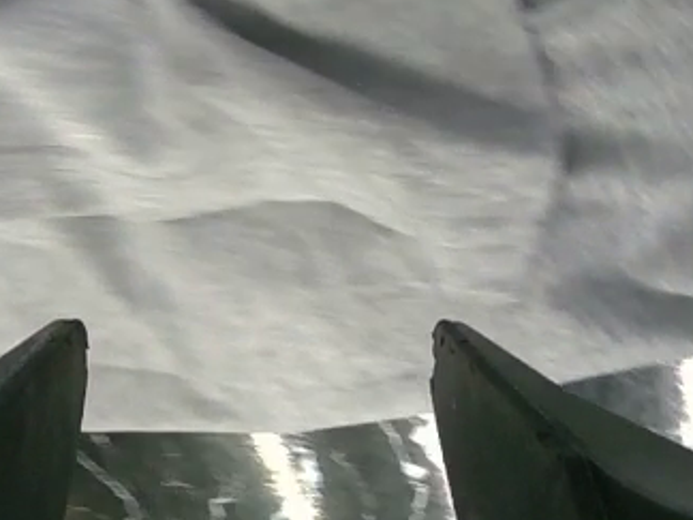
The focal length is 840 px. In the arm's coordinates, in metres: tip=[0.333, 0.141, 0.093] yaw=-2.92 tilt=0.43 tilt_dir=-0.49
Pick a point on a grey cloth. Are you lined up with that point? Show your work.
Grey cloth: pixel (257, 41)
Going straight down, the gripper lands at: (353, 154)
Error right in the picture ≈ -0.025 m
Error up in the picture ≈ 0.025 m
Picture right, in the arm's axes = (cos(yaw), sin(yaw)) = (cos(-2.92), sin(-2.92)) = (-0.976, -0.220)
Picture up, in the arm's axes = (-sin(yaw), cos(yaw)) = (0.220, -0.976)
Move = error right × picture right + error up × picture up = -0.025 × (-0.976, -0.220) + 0.025 × (0.220, -0.976) = (0.030, -0.019) m
New position = tip + move = (0.333, 0.141) + (0.030, -0.019) = (0.363, 0.122) m
Length of the move = √(0.030² + (-0.019)²) = 0.036 m
Lined up (within 0.02 m)? 0.036 ≥ 0.02, so no
